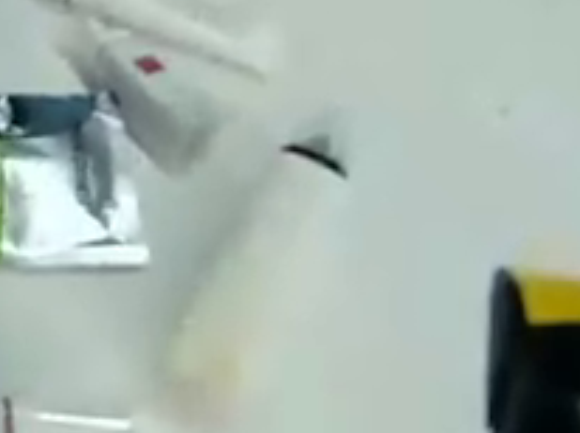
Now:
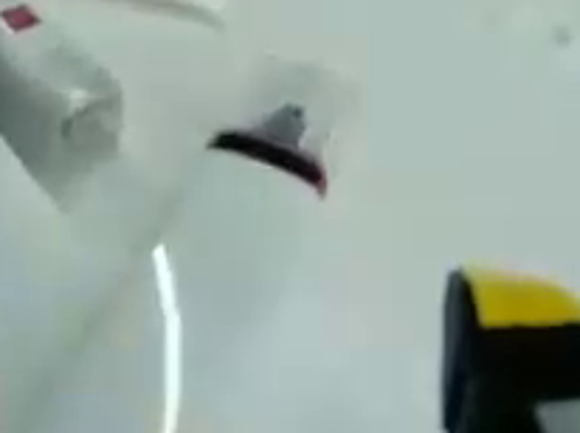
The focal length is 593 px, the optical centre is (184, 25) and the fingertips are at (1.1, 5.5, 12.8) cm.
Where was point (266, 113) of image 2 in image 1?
[308, 137]
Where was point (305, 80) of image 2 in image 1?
[331, 120]
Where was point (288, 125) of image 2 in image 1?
[325, 145]
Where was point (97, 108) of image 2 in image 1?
[208, 130]
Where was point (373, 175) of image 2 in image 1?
[374, 189]
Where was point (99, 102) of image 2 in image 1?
[209, 126]
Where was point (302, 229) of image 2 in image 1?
[339, 204]
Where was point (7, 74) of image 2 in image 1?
[147, 103]
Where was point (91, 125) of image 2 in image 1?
[201, 139]
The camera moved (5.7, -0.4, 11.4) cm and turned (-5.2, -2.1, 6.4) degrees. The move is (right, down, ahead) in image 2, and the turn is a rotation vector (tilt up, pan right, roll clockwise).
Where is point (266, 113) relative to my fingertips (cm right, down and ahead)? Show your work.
Match in image 1: (308, 137)
Lens distortion: too large to triangulate
Depth by eye ≈ 18.1 cm
Right of the camera = (x − centre x) × depth / focal length = (266 − 184) × 18.1 / 593 = 2.5 cm
Down from the camera = (y − centre y) × depth / focal length = (113 − 25) × 18.1 / 593 = 2.7 cm
Offset = (right, down, depth) − fingertips = (2.5, 2.7, 18.1) − (1.1, 5.5, 12.8) = (1.4, -2.8, 5.3) cm
Would closing now pinch that exact spot? no
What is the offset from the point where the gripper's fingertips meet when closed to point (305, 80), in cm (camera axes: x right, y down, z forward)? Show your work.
Match in image 1: (331, 120)
Lens distortion: too large to triangulate
Depth by eye ≈ 24.2 cm
Right of the camera = (x − centre x) × depth / focal length = (305 − 184) × 24.2 / 593 = 4.9 cm
Down from the camera = (y − centre y) × depth / focal length = (80 − 25) × 24.2 / 593 = 2.2 cm
Offset = (right, down, depth) − fingertips = (4.9, 2.2, 24.2) − (1.1, 5.5, 12.8) = (3.8, -3.3, 11.4) cm
Would closing now pinch that exact spot? no
